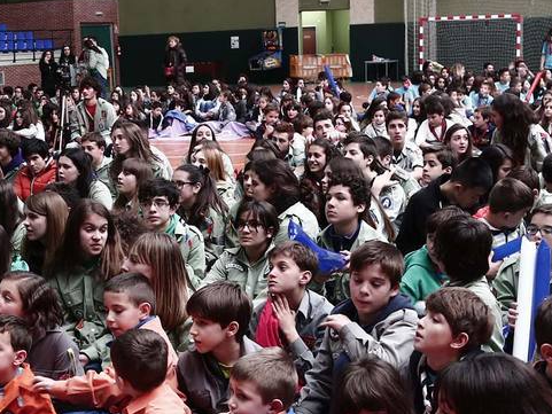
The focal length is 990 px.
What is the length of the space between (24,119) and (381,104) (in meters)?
5.55

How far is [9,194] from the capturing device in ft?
21.7

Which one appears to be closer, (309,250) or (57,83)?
(309,250)

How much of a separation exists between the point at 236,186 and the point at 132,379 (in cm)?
403

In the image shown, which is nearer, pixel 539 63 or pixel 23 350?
pixel 23 350

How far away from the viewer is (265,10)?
85.4 ft

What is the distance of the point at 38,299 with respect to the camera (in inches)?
177

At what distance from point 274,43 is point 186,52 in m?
2.59

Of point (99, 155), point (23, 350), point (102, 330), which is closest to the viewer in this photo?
point (23, 350)

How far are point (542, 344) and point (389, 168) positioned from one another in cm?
461

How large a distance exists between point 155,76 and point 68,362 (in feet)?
77.3

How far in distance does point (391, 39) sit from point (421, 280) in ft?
66.9

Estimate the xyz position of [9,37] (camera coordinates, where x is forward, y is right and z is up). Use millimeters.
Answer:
(26843, -7294, 4649)

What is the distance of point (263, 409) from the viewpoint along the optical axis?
146 inches

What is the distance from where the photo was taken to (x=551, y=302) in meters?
3.51

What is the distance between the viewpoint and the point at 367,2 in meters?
24.9

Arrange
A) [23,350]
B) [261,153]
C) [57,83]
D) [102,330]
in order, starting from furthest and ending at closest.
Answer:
[57,83]
[261,153]
[102,330]
[23,350]

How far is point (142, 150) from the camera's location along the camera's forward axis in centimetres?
781

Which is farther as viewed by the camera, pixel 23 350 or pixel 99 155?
pixel 99 155

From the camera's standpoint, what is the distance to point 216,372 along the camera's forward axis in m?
4.36

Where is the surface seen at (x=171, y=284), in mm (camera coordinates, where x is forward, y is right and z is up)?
(4876, -520, -387)

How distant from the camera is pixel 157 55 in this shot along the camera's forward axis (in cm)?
2732

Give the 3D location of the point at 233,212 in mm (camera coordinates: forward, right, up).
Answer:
(7033, -308, -44)
